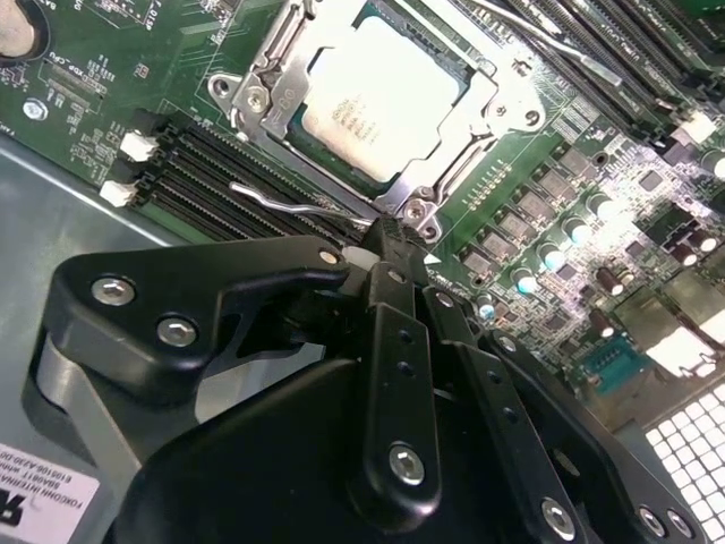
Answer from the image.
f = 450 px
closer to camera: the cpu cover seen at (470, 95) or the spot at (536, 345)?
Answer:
cpu cover seen at (470, 95)
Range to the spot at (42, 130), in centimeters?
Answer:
16.5
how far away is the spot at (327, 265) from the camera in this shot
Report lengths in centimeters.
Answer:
10.8
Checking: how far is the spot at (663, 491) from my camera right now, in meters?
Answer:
0.086
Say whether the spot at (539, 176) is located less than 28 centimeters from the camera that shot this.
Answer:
Yes.
